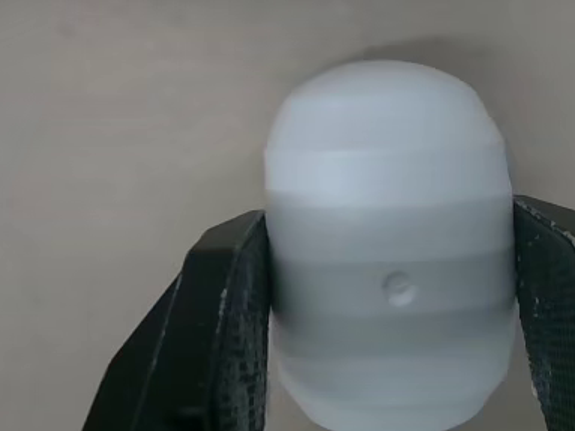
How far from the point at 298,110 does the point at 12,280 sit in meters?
0.072

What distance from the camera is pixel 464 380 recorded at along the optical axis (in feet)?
0.301

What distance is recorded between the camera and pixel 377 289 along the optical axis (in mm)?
87

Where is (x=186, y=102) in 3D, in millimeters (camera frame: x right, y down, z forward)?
(-20, -23, 119)

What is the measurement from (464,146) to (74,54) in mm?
81

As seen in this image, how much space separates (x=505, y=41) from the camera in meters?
0.109

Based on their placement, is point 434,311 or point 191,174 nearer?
point 434,311

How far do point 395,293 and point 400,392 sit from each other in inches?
0.64

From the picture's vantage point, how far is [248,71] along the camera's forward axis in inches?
4.55

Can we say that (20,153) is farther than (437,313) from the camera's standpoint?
Yes

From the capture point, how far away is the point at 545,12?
0.109m

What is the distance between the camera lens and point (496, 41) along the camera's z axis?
0.109 metres

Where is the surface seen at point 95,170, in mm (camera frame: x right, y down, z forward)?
(-39, -9, 124)

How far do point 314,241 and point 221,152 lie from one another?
35 millimetres

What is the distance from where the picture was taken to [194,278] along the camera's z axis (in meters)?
0.075

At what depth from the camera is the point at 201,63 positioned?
118mm

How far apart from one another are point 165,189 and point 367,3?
0.054m

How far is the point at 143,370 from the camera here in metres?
0.068

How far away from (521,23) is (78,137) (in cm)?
9.2

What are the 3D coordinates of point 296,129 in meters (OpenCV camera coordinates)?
(0.002, -0.014, 0.098)

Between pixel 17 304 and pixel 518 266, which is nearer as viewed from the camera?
pixel 518 266
